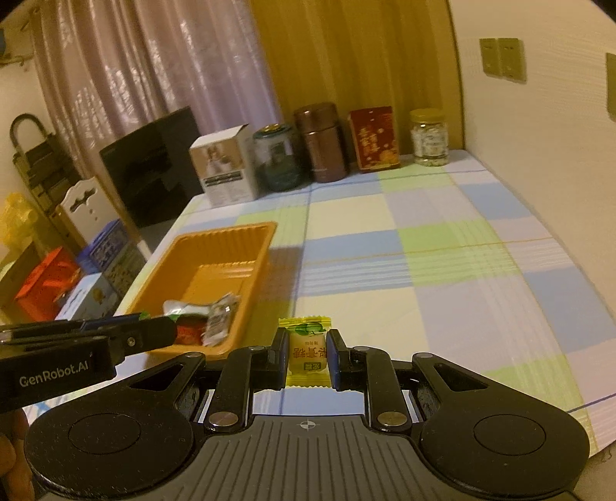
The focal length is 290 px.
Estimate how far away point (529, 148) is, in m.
0.395
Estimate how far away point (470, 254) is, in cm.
40.3
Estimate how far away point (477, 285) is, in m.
0.356
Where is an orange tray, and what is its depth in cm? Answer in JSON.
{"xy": [202, 266], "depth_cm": 54.9}
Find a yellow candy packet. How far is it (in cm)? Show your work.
Pixel: (307, 338)
Opposite edges: (304, 316), (304, 386)
Size in the image = 386 − 316 = 70 px
True size ≈ 3.5 cm
Depth = focal length × true size ÷ size in the image = 290 × 3.5 ÷ 70 = 14.5 cm
